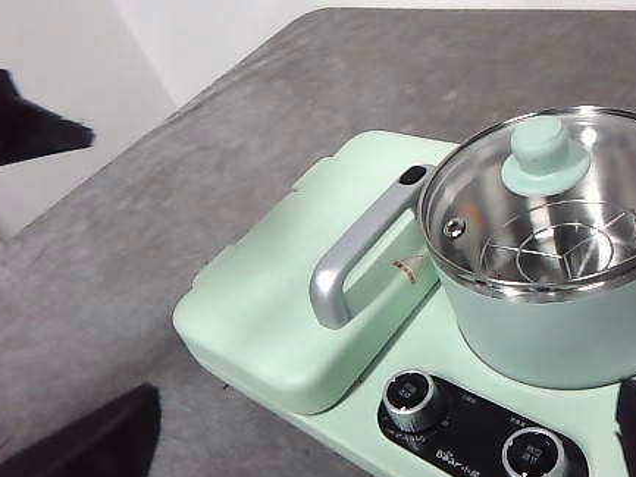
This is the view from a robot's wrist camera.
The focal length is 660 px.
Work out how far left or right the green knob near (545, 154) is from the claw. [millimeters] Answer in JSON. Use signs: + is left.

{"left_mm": -81}

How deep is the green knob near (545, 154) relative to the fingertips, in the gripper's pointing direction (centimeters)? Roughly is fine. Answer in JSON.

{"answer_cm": 23}

